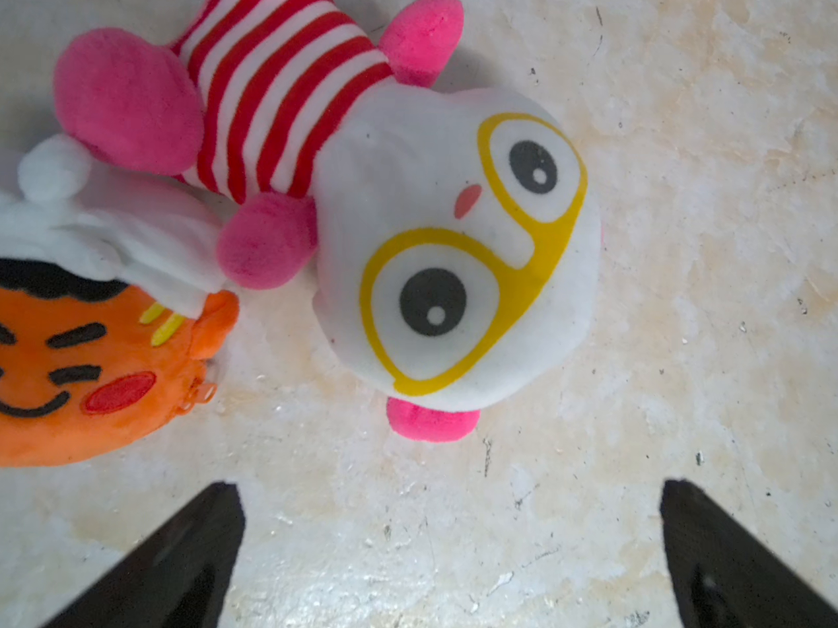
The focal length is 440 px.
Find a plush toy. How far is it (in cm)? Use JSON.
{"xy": [437, 193], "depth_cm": 14.0}
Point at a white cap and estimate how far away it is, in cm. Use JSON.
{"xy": [85, 215], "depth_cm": 12.6}
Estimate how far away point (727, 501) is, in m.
0.26
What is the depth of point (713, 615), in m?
0.08
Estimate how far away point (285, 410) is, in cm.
19.5
